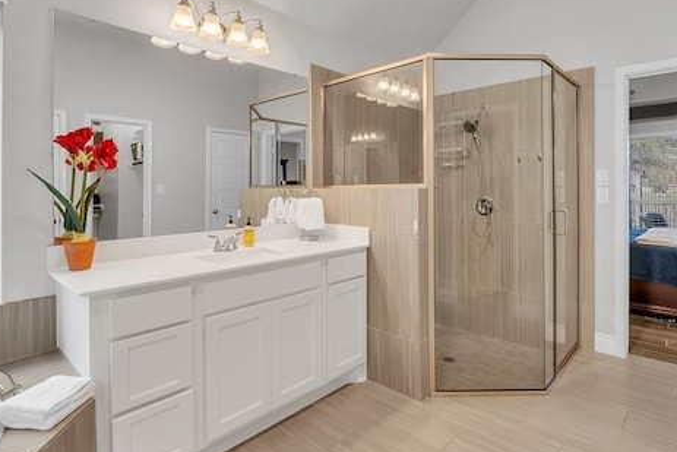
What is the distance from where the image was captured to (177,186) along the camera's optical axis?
2.23 m

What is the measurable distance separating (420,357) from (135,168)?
193 centimetres

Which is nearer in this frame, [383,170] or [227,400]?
[227,400]

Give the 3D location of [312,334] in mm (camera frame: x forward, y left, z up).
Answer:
(2263, 149, -588)

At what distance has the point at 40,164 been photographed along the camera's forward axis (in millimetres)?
1767

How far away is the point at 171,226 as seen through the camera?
2223 mm

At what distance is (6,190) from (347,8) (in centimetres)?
252

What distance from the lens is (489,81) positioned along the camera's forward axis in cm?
313

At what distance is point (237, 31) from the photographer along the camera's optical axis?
2377 millimetres

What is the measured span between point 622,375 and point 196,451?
2.71 metres

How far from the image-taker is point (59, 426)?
4.27 feet

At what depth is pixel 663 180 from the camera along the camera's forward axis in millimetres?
5732

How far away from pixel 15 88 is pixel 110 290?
3.44 ft

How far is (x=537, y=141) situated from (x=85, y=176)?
2.85 meters

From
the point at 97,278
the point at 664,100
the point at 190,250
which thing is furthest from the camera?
the point at 664,100

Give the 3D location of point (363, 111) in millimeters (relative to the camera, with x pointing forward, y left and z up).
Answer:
(2908, -179, 848)

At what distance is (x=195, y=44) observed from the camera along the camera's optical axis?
2268 mm

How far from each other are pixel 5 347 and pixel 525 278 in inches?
124

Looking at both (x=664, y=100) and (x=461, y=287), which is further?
(x=664, y=100)

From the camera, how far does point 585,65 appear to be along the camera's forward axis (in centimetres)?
311

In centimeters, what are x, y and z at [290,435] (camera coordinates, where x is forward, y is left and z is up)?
(214, 25, -106)

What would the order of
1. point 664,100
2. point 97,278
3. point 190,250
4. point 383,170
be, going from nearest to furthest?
point 97,278 < point 190,250 < point 383,170 < point 664,100

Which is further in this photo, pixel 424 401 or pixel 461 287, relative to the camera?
pixel 461 287
